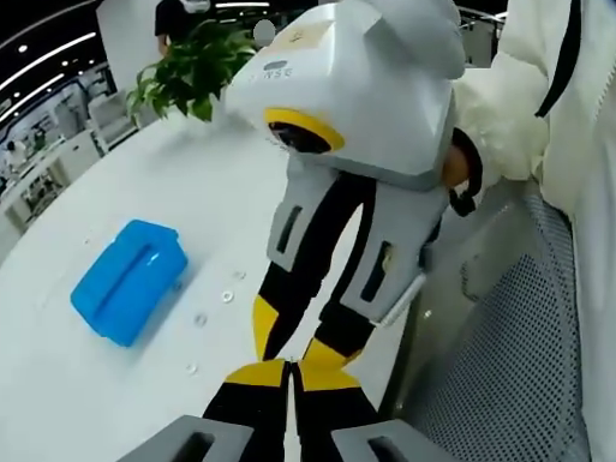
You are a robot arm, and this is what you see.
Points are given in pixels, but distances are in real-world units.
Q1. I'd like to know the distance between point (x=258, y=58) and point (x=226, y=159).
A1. approximately 0.505 m

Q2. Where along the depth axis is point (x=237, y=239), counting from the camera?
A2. approximately 0.350 m

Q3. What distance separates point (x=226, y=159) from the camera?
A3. approximately 0.534 m

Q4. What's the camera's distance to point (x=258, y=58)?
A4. approximately 0.069 m

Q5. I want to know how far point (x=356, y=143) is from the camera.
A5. approximately 0.072 m

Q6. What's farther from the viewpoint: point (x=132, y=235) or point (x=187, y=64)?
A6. point (x=187, y=64)

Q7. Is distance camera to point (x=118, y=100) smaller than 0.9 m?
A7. no

